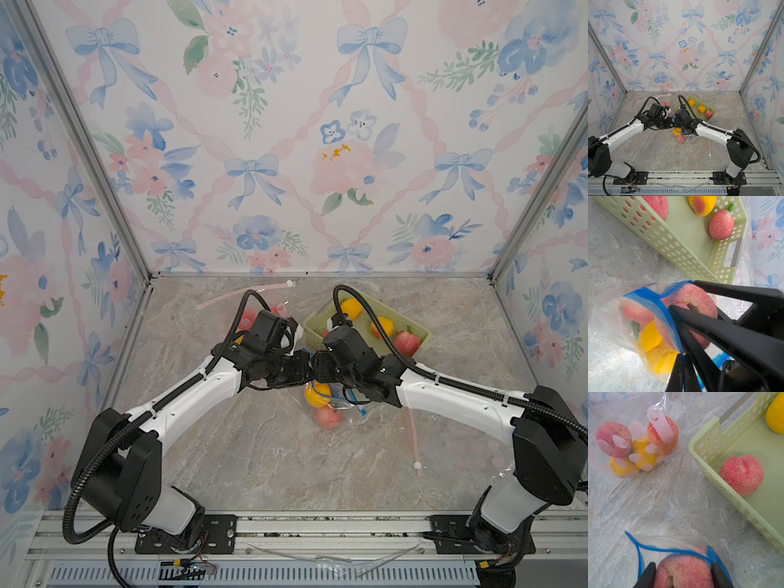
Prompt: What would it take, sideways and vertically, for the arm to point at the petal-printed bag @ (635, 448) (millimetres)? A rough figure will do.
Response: left: 94, then up: 68

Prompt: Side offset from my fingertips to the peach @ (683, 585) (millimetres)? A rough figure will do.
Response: left: 1

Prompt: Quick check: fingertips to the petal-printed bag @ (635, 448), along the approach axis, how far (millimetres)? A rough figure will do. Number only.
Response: 179

